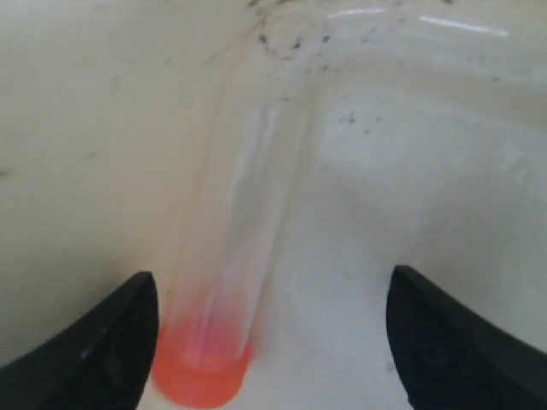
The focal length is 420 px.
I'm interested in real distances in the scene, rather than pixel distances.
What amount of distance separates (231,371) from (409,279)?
0.219 ft

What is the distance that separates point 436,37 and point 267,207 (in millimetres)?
68

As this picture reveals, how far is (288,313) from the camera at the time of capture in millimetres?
142

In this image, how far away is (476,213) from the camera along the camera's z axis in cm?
12.1

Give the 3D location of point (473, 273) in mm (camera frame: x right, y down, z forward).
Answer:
(59, 25, 125)

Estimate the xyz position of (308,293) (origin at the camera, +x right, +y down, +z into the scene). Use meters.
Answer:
(0.012, 0.035, 0.140)

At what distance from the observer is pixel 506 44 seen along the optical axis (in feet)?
0.359

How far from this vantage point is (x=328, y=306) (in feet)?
0.459

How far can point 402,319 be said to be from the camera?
108 millimetres

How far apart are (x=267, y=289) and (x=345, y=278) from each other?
1.05 inches

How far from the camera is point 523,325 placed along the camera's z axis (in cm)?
12.3

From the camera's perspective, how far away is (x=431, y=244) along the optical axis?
0.418 feet

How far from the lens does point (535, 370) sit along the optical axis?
0.232 ft

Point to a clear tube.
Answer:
[244,213]

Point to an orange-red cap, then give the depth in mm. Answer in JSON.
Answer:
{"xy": [202, 366], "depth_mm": 135}

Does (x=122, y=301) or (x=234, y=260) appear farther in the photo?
(x=234, y=260)

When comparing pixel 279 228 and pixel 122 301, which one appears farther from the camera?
pixel 279 228
